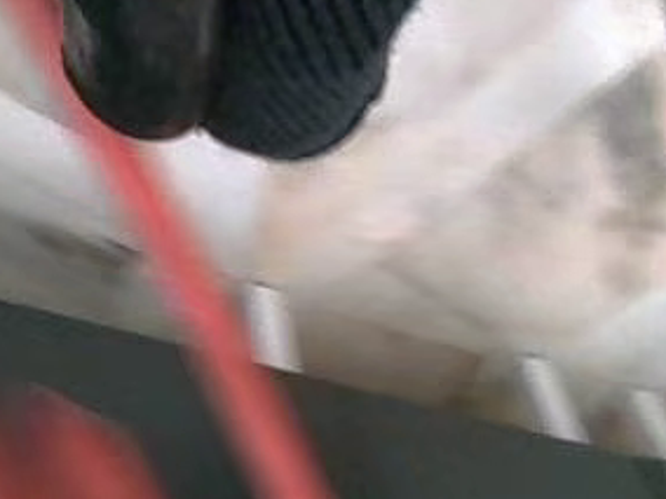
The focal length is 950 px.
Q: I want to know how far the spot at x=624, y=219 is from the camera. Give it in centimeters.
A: approximately 98.6 centimeters
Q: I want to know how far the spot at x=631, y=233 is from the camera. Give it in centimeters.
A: approximately 99.7 centimeters
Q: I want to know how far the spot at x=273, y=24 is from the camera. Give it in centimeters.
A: approximately 6.2 centimeters
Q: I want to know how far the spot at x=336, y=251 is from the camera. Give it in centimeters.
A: approximately 93.3 centimeters
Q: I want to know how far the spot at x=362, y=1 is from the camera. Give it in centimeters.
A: approximately 6.1 centimeters
